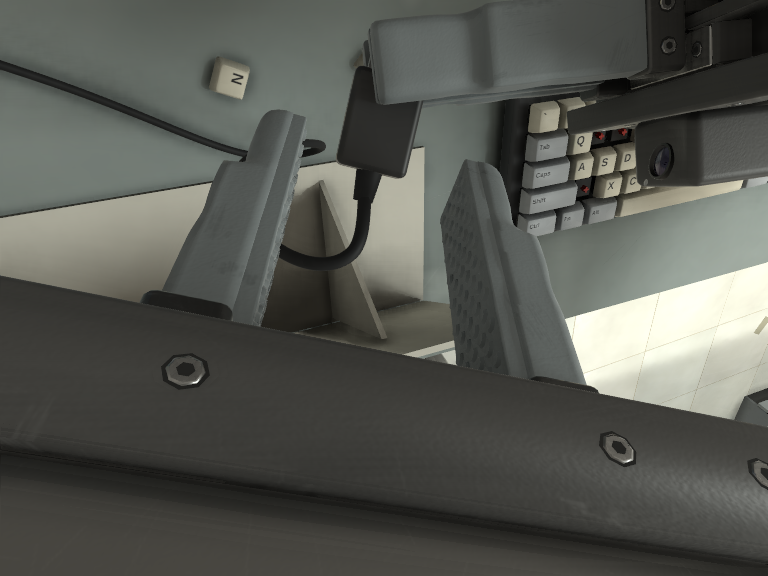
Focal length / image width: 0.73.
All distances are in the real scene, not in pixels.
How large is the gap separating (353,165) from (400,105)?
0.02 metres

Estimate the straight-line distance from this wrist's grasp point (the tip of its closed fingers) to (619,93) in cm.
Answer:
9.1

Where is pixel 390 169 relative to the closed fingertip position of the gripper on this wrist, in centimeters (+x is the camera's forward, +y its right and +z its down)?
(1.5, 0.4, -0.3)

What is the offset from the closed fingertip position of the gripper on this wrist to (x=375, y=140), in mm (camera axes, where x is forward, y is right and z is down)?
(13, -1, -11)

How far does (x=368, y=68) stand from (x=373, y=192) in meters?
0.03

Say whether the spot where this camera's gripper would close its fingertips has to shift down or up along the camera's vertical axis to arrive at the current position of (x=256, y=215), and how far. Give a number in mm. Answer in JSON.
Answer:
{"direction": "down", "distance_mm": 18}

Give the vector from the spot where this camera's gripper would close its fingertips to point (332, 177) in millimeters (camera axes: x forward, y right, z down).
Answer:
(203, -30, -38)

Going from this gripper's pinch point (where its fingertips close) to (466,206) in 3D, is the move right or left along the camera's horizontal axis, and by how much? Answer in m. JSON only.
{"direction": "right", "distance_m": 0.021}

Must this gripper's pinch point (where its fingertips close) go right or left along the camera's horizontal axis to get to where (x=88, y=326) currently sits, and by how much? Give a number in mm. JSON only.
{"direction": "left", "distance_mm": 30}

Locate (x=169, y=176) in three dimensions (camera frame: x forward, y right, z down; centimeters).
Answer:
(32.0, -12.1, -6.3)

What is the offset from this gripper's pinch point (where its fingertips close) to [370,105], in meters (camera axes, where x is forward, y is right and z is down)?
(0.011, -0.002, -0.021)

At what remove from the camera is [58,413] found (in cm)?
5.2

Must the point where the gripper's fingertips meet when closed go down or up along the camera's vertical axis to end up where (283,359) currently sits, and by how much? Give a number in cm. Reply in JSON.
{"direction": "down", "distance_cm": 3.9}

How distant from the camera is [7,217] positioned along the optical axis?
11.73 inches

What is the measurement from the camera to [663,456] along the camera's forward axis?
0.225 feet

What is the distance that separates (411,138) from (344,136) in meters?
0.02

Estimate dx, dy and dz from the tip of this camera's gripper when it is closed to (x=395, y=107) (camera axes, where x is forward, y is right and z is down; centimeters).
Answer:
(1.2, 0.5, -2.0)

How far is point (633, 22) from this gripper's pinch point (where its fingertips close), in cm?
8.0

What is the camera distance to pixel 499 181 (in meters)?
0.14

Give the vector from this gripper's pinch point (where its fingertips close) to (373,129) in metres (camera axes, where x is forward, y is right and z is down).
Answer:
(0.012, -0.001, -0.014)
